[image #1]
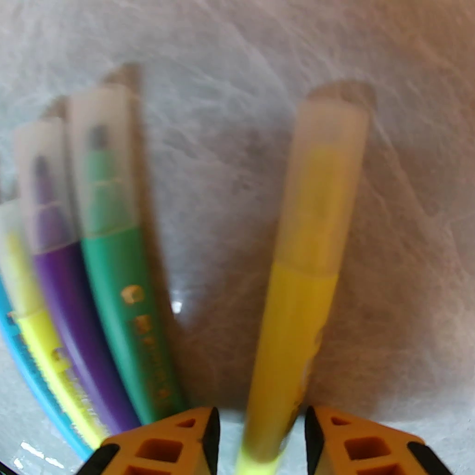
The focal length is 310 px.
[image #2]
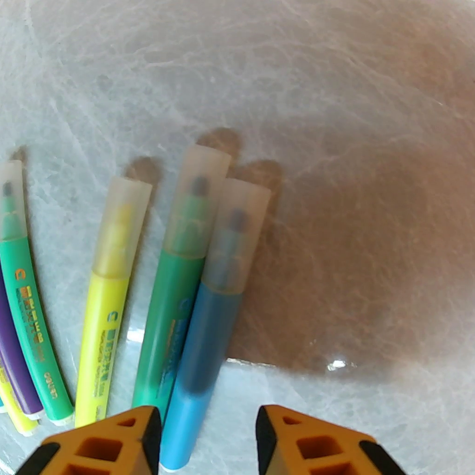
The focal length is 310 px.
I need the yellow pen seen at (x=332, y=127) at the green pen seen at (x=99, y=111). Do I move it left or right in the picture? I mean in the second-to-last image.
Left

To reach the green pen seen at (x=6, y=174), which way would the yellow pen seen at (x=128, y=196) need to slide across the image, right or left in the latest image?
Left

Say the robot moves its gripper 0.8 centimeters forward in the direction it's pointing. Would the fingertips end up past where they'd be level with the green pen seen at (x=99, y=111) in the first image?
Nope

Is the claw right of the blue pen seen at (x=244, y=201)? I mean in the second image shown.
Nope

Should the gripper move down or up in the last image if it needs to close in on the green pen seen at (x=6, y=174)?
Up

